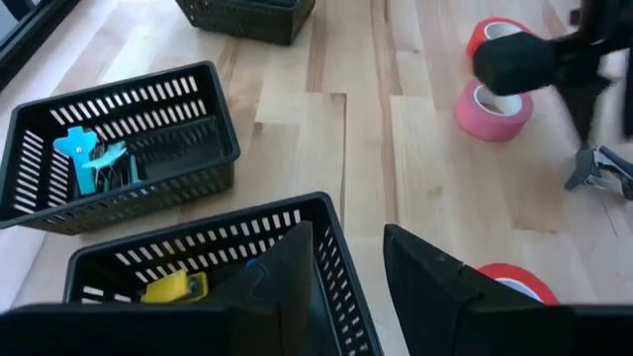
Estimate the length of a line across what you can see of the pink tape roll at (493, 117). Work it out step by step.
Real size ≈ 5.8 cm
Edges: (457, 104), (524, 122)
Size in pixels = √((524 − 457)² + (122 − 104)²) = 69 px
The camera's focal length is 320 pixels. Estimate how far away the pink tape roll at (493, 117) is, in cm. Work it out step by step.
Distance from the camera = focal length × real size / size in pixels = 320 × 5.8 / 69 = 26.9 cm
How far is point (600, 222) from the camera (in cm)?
24.9
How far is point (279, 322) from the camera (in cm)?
6.1
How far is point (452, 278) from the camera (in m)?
0.067
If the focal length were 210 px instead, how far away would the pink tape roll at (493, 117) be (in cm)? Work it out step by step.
Distance from the camera = focal length × real size / size in pixels = 210 × 5.8 / 69 = 17.7 cm
